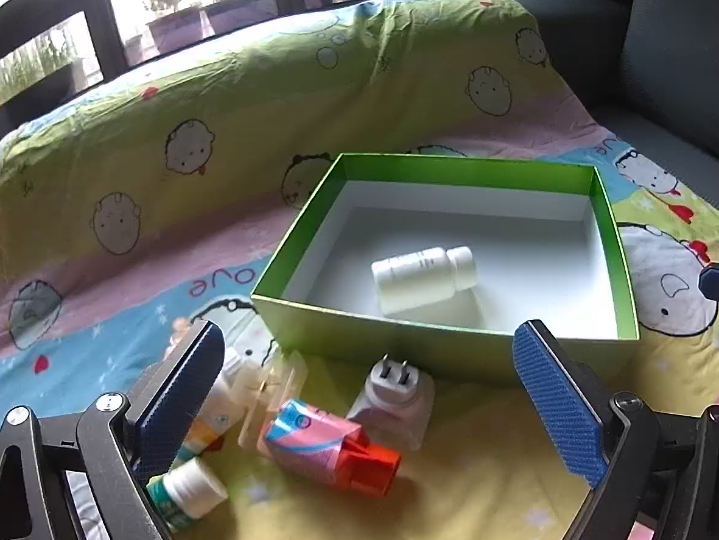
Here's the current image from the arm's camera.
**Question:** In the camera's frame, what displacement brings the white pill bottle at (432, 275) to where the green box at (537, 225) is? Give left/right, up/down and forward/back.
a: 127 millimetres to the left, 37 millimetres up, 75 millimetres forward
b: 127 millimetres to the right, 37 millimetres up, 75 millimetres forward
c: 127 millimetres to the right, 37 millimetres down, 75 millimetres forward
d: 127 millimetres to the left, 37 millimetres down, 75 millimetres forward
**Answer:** b

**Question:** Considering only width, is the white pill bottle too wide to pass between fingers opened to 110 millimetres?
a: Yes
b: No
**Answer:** b

